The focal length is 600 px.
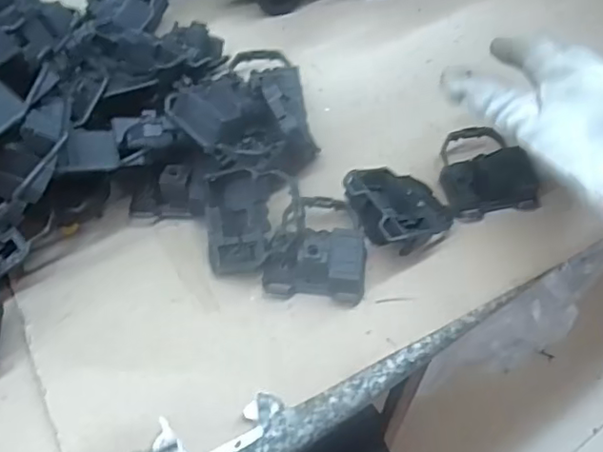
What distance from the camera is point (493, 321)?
1.037 m

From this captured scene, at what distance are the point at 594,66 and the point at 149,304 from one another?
0.334 m

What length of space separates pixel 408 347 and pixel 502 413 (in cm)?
78.3

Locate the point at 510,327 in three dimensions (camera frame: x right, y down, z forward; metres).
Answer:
(0.366, 0.179, 1.046)

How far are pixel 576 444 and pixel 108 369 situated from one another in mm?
978

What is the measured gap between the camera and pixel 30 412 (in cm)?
36.1

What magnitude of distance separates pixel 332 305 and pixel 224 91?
0.534 ft

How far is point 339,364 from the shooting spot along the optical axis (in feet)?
1.253

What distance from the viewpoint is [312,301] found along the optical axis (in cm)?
40.8

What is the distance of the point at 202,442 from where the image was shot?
13.97 inches

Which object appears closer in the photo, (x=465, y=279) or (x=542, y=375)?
(x=465, y=279)

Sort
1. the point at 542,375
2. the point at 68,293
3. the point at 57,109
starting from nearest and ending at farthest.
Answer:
1. the point at 57,109
2. the point at 68,293
3. the point at 542,375

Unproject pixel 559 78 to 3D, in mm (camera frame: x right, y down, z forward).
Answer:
(165, -95, 378)

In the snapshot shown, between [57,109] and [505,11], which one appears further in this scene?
[505,11]

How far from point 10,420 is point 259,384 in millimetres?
147

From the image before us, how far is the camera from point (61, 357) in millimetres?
378

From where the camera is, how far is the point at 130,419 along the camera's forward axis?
1.176ft

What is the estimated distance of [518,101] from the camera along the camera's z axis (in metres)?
0.381

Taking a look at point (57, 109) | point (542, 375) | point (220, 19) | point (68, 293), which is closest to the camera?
point (57, 109)

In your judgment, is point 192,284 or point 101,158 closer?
point 101,158

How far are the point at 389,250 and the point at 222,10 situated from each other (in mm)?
320

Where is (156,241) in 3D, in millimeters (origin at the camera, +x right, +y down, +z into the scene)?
(-105, 11, 437)

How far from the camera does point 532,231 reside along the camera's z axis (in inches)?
17.82
